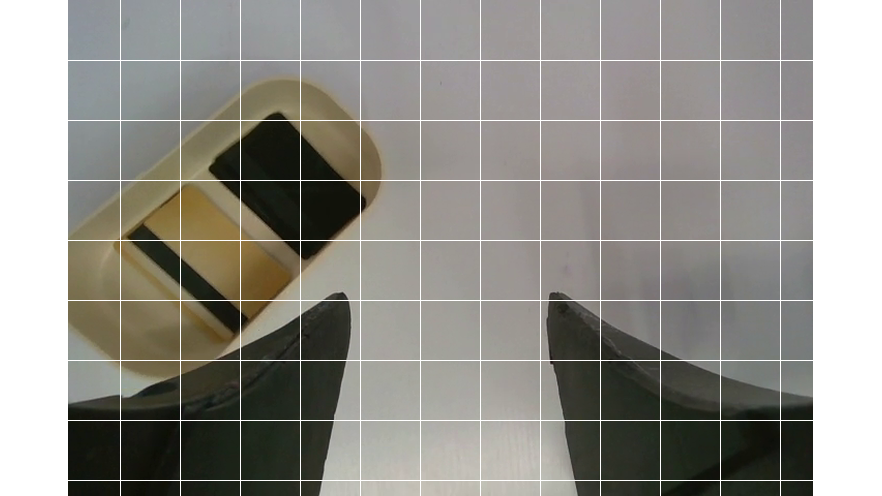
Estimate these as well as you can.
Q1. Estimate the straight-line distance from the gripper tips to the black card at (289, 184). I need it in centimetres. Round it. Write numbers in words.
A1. Nineteen centimetres.

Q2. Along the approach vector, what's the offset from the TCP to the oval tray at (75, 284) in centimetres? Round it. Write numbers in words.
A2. Six centimetres.

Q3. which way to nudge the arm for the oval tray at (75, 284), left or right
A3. Left.

